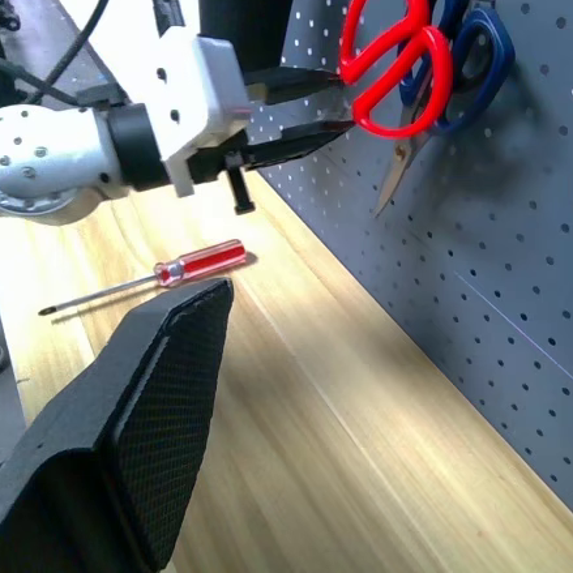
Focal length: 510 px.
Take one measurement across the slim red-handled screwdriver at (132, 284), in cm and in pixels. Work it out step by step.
Actual size ≈ 18.0 cm
Opposite edges: (39, 314), (244, 249)
Size in pixels = sqrt((244 - 39)^2 + (314 - 249)^2) = 215 px
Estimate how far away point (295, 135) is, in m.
0.311
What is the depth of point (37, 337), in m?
0.409
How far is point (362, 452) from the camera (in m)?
0.361
